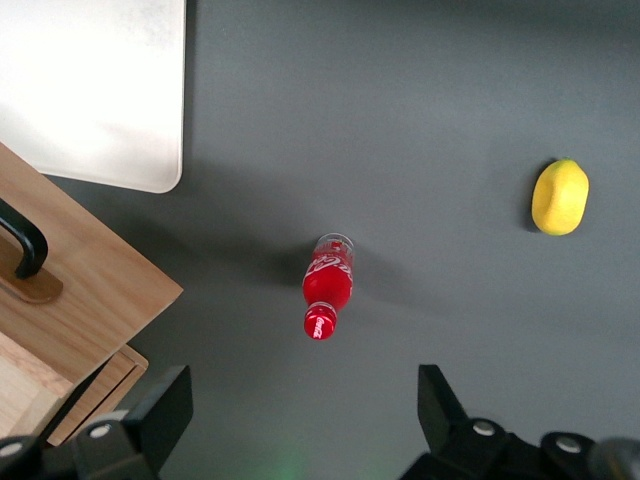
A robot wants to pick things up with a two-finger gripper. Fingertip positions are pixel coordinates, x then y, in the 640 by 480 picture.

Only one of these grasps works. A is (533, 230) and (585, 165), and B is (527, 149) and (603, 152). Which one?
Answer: A

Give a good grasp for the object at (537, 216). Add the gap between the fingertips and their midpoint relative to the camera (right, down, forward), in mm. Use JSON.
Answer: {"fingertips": [[520, 194], [594, 198]], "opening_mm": 83, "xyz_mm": [268, -51, 442]}

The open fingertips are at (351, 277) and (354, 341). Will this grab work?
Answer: No

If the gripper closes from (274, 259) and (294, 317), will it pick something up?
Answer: No

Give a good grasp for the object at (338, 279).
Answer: [[294, 296], [353, 311]]

